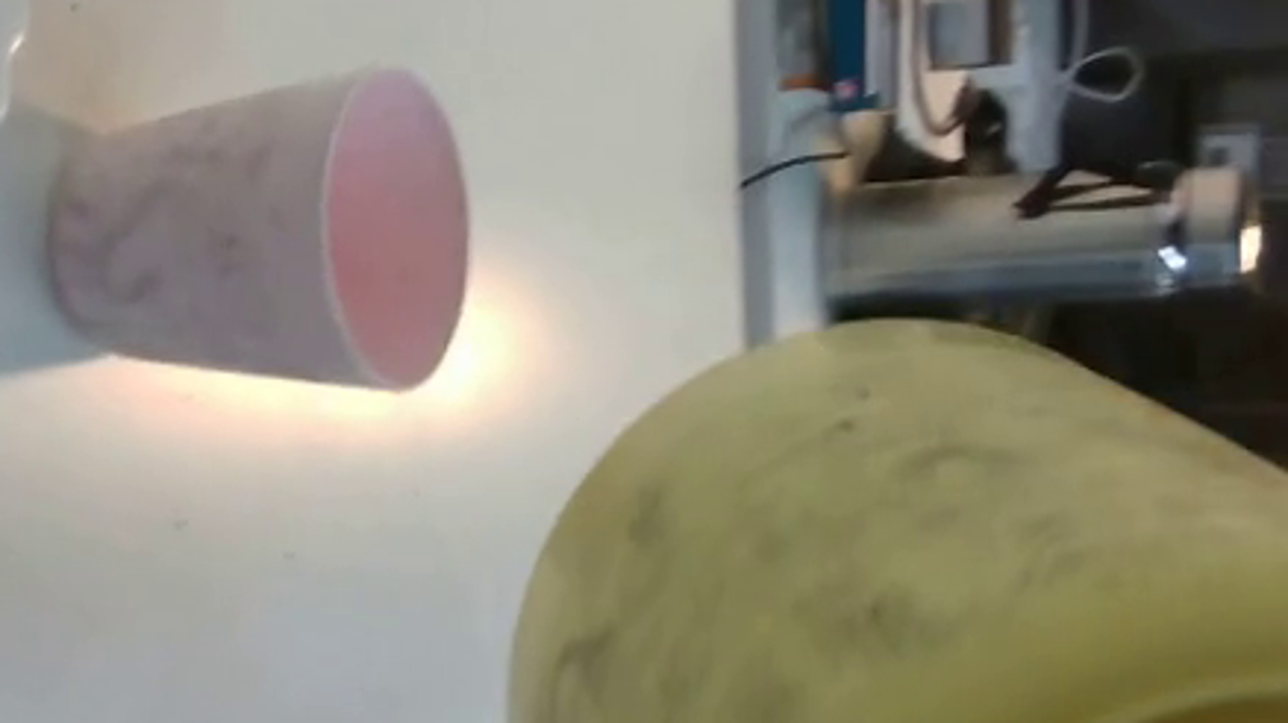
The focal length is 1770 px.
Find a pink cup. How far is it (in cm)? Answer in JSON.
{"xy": [269, 236], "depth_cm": 38.6}
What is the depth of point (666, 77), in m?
0.817
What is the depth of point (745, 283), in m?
0.943
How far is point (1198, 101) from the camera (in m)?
2.203
